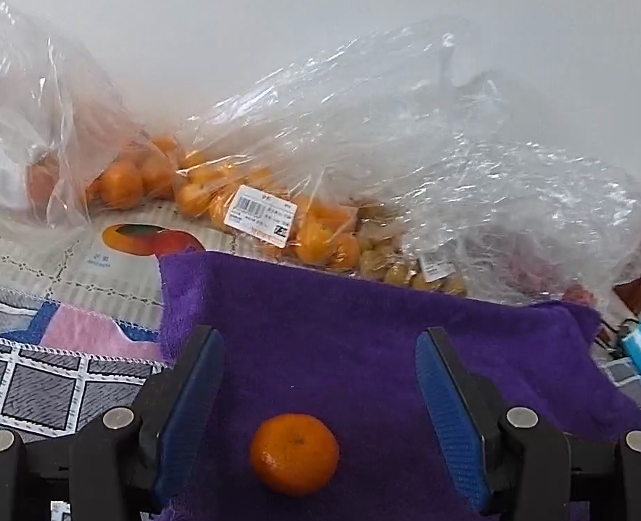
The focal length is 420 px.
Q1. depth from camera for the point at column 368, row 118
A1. 35.1 centimeters.

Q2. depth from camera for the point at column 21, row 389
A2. 17.2 centimeters.

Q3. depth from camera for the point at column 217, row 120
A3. 34.1 centimeters.

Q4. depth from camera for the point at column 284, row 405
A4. 23.1 centimeters.

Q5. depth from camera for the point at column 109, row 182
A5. 30.8 centimeters.

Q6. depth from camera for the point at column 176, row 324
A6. 21.1 centimeters.

